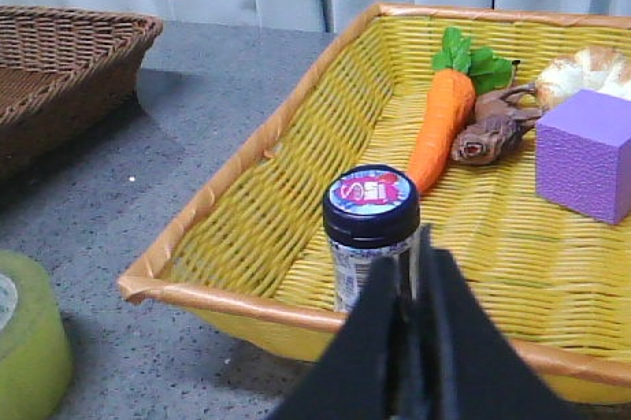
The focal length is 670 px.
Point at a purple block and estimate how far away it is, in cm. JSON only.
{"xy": [598, 140], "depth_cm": 41.1}
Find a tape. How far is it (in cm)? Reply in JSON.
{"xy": [19, 365], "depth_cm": 30.6}
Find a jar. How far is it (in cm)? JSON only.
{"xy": [372, 201], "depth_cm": 32.2}
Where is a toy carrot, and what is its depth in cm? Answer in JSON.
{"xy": [467, 71], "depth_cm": 55.9}
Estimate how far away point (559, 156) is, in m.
0.436
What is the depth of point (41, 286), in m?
0.336
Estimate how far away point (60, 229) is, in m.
0.455
